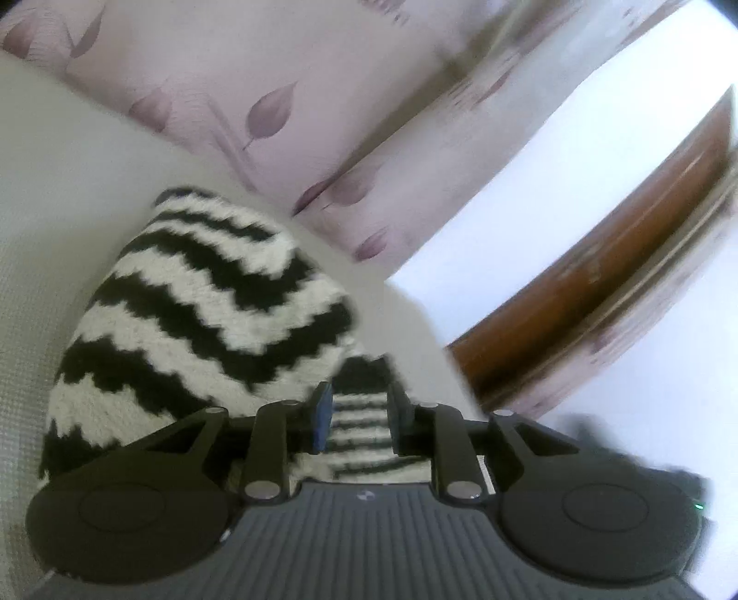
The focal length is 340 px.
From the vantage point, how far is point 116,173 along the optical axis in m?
0.252

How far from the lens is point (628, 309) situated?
1054mm

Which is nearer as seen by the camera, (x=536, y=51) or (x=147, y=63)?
(x=147, y=63)

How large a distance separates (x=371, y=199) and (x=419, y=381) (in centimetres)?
28.6

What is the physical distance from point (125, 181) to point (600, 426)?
1.810 metres

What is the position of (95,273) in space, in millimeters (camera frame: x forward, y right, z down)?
(189, -192, -23)

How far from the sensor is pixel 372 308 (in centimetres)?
55.8

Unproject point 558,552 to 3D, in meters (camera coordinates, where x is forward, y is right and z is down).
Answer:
(0.040, 0.033, 0.042)

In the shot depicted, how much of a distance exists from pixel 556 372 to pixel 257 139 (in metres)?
1.264

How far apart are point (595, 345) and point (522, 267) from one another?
621 millimetres

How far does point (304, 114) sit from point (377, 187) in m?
0.157

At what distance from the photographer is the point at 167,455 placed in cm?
6.5

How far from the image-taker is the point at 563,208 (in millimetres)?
723

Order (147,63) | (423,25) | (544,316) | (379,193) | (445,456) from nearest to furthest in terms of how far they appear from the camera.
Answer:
1. (445,456)
2. (147,63)
3. (423,25)
4. (379,193)
5. (544,316)

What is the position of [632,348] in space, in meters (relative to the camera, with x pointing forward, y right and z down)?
(1.283, 1.288, 0.203)

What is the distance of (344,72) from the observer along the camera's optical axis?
360 millimetres

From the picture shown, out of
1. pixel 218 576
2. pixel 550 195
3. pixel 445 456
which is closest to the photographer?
pixel 218 576

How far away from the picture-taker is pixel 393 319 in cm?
59.7

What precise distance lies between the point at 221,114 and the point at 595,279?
1224mm

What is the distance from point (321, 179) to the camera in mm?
481

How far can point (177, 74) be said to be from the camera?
28.6cm

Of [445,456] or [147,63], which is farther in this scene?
[147,63]

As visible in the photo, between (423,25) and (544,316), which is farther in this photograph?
(544,316)
